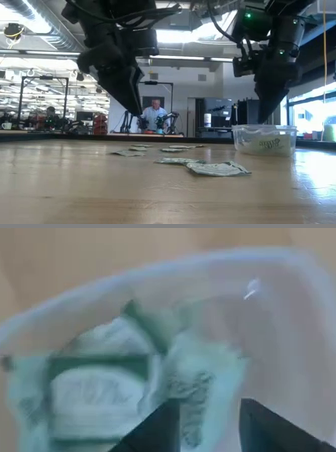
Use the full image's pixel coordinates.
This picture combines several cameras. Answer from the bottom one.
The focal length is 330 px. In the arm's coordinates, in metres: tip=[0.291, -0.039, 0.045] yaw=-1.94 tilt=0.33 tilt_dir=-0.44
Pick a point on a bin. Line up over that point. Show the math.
Bin: pixel (329, 330)
Where the gripper would land: (199, 401)
Gap right in the image ≈ 0.070 m
Gap up in the image ≈ 0.032 m
Image right, in the arm's axes = (cos(yaw), sin(yaw)) = (cos(-1.94), sin(-1.94)) = (-0.361, -0.933)
Image up, in the arm's axes = (-sin(yaw), cos(yaw)) = (0.933, -0.361)
Move = gap right × image right + gap up × image up = 0.070 × (-0.361, -0.933) + 0.032 × (0.933, -0.361) = (0.005, -0.077) m
Goal = tip + move = (0.291, -0.039) + (0.005, -0.077) = (0.296, -0.116) m
Distance to move = √(0.005² + (-0.077)²) = 0.077 m
Lined up to begin with (within 0.02 m)? 0.077 ≥ 0.02, so no
